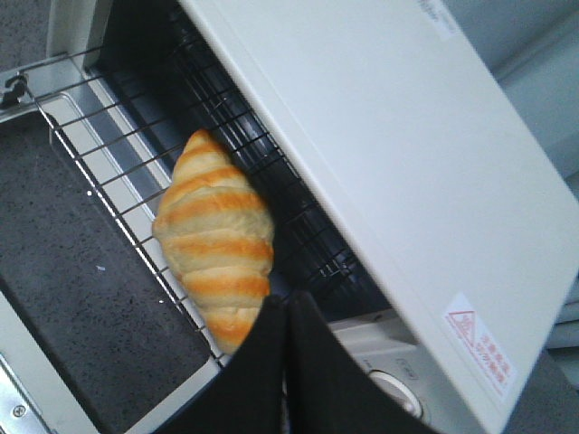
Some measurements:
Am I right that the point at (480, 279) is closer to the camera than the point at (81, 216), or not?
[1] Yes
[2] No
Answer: [1] Yes
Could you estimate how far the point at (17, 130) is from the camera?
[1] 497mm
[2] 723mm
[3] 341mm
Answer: [3] 341mm
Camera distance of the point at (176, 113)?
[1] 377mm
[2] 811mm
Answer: [1] 377mm
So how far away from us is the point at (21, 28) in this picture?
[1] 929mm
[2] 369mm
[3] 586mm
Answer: [2] 369mm
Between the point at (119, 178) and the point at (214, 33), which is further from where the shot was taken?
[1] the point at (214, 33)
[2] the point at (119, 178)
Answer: [2] the point at (119, 178)
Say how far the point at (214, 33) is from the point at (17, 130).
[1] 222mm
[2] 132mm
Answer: [1] 222mm
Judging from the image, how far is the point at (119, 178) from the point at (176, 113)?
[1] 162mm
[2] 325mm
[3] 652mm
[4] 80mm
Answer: [4] 80mm
